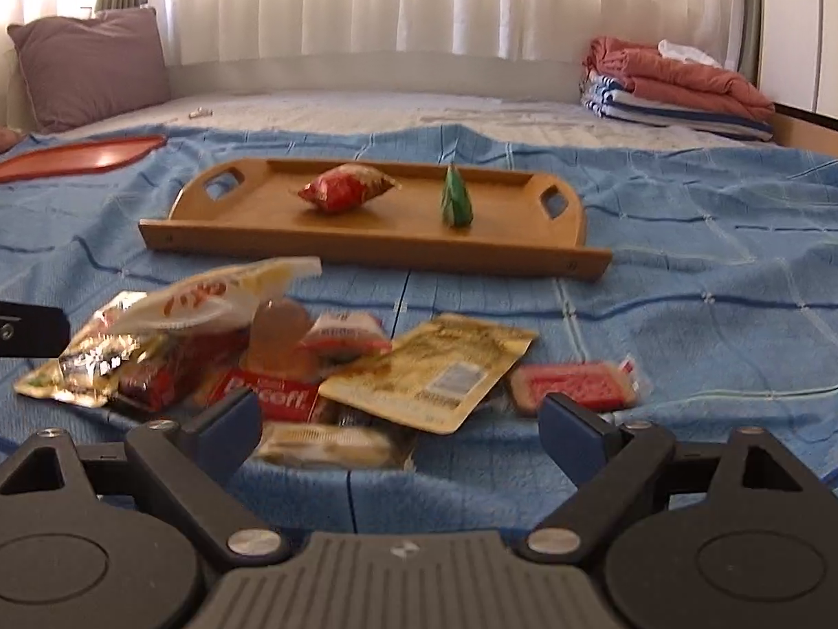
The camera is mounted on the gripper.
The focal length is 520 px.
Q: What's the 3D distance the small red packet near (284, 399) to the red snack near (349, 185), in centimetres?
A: 28 cm
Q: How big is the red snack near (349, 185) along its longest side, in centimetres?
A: 7 cm
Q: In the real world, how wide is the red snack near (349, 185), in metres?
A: 0.04 m
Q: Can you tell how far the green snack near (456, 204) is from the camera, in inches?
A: 17 in
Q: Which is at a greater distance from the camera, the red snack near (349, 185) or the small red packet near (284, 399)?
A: the red snack
